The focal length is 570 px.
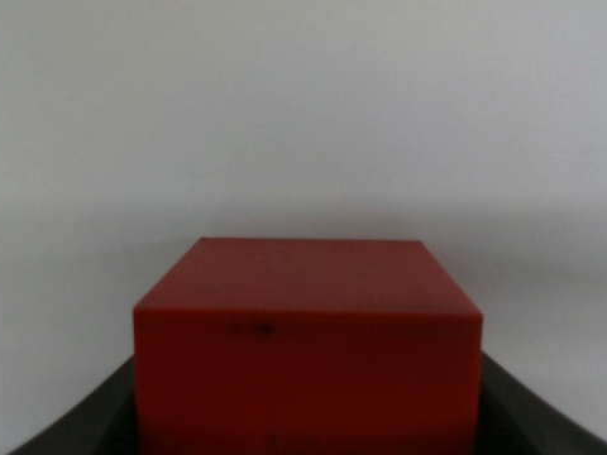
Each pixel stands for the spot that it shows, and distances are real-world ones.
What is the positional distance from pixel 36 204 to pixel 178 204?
0.107ft

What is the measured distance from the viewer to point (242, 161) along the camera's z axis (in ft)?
0.421

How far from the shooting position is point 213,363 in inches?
3.49

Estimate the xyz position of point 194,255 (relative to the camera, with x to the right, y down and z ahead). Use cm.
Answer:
(-2.3, 0.6, 11.7)

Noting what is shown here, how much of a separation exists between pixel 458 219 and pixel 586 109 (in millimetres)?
36

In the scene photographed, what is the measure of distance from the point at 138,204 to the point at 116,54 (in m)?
0.033

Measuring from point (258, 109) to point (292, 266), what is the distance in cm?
3.8

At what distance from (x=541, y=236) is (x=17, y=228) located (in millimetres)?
120

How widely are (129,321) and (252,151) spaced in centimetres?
4.9

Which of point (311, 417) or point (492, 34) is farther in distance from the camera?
point (492, 34)

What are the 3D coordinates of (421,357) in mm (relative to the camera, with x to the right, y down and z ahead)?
(18, 20, 90)

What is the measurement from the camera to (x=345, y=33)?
0.126 meters

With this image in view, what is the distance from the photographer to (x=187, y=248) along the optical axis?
0.429 ft

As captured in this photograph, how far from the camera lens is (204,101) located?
4.99 inches

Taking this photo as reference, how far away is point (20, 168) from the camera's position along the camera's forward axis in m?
0.127

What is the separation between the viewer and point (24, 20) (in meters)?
0.124

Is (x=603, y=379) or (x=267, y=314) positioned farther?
(x=603, y=379)

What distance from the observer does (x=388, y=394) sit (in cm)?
9.0

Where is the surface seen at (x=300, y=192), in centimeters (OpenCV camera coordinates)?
(-0.1, -0.8, 13.0)

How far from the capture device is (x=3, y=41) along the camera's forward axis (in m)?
0.124

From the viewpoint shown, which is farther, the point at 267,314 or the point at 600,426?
the point at 600,426
